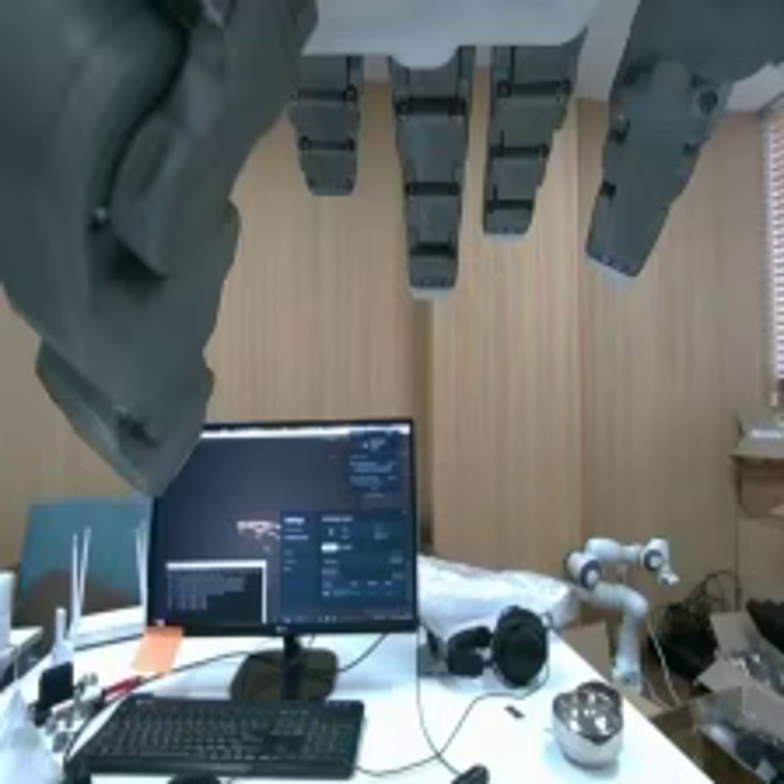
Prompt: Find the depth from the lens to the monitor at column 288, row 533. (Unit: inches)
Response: 38.9

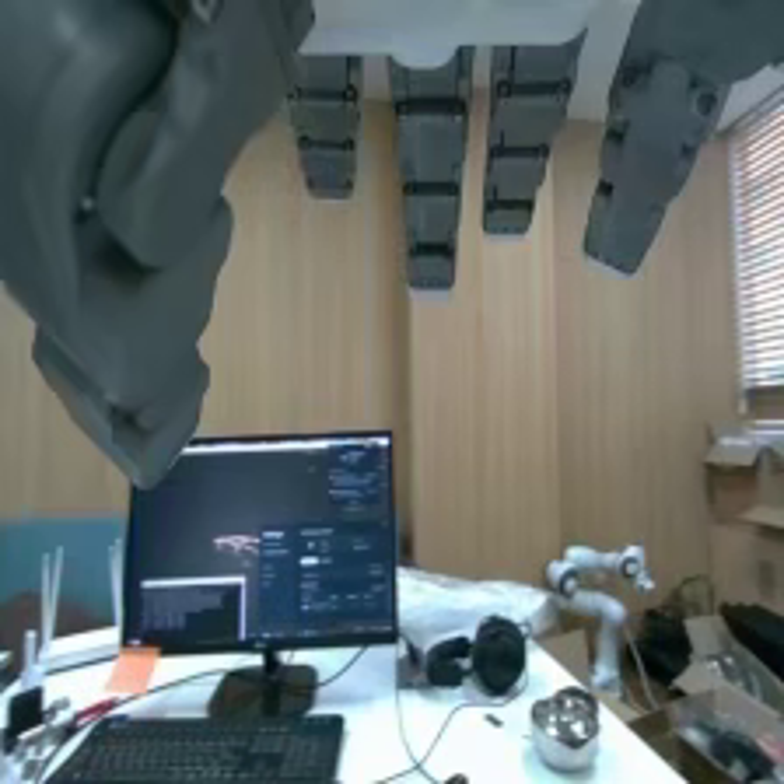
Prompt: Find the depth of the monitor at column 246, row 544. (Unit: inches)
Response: 38.7

